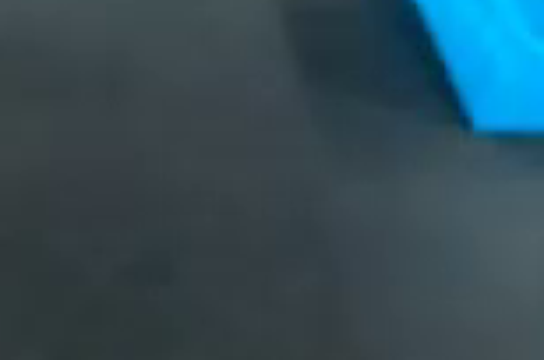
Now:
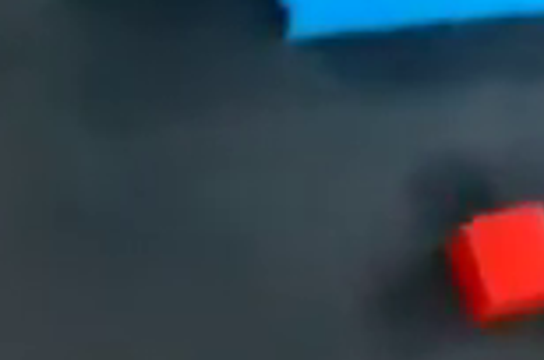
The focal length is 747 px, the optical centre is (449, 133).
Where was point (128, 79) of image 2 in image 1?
[370, 142]
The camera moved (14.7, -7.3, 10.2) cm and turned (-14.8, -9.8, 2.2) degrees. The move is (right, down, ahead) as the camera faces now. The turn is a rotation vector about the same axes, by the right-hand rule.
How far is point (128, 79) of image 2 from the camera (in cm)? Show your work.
Same point in image 1: (370, 142)
Lens distortion: too large to triangulate
Depth by eye ≈ 27.1 cm
